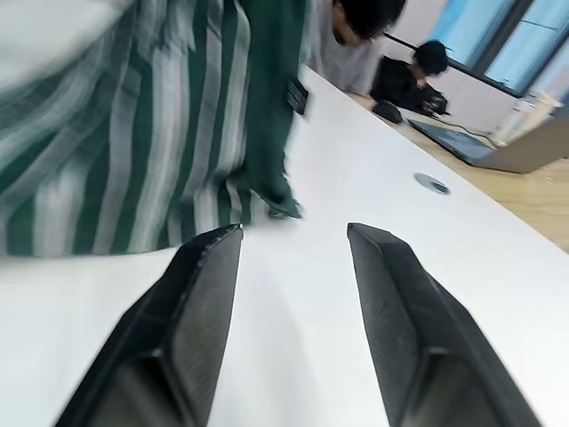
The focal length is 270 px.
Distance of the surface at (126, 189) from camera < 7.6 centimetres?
Nope
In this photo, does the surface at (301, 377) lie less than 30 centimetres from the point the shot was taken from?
Yep
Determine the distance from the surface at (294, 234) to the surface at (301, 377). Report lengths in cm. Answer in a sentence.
The actual distance between the surface at (294, 234) and the surface at (301, 377) is close to 11.3 centimetres.
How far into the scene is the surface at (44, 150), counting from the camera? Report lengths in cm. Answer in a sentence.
The z-distance from the camera to the surface at (44, 150) is 13.9 centimetres.
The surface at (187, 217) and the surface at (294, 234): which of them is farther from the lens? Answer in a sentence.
Given the surface at (187, 217) and the surface at (294, 234), the farther one from the lens is the surface at (294, 234).
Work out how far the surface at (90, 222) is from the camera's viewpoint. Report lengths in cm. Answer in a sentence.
The image puts the surface at (90, 222) at a depth of 15.2 centimetres.
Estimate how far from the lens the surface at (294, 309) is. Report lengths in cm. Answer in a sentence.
The depth at the surface at (294, 309) is 16.8 centimetres.
